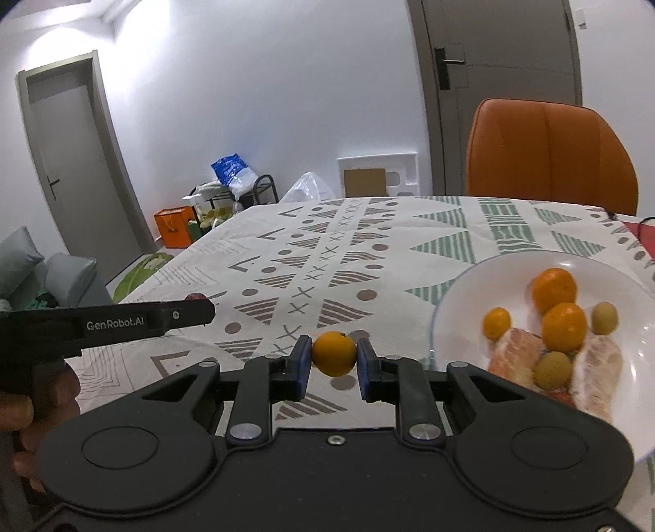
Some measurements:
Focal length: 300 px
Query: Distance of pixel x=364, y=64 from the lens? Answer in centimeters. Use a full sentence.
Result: In this image, the depth of pixel x=364, y=64 is roughly 133.7 cm.
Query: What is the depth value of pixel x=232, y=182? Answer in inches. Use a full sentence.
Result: Relative to the camera, pixel x=232, y=182 sits at a depth of 69.8 in.
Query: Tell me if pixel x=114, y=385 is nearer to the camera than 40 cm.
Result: Yes
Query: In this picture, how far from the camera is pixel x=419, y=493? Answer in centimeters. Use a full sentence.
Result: In this image, the depth of pixel x=419, y=493 is roughly 3.9 cm.
